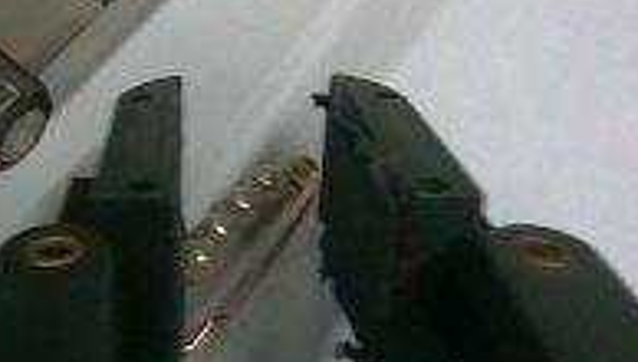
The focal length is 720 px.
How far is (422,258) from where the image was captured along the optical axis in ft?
0.242

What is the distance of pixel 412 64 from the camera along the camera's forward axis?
0.420 ft

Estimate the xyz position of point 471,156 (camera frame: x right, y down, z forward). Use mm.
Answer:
(24, -4, 122)

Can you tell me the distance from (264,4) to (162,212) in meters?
0.069

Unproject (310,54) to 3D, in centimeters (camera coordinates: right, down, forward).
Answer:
(-0.2, -2.2, 12.6)

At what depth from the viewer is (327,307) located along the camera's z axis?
10.9 cm

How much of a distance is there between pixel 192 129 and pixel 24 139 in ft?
0.181

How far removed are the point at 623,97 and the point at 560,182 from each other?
21 millimetres

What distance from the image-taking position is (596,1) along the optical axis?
0.138 m

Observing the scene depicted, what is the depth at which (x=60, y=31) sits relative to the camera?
0.401 feet

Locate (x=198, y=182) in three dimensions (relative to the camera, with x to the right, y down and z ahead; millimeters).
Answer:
(-19, 0, 114)

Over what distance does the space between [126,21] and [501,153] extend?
0.223 feet

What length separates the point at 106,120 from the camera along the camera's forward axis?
116 millimetres

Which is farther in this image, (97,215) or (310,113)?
(310,113)

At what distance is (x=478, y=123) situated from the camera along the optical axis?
0.125 meters

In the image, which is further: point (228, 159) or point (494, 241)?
point (228, 159)

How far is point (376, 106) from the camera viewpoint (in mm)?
89

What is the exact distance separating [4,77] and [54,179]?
0.054m

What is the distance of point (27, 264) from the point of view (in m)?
0.062

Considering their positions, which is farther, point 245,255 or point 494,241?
point 245,255
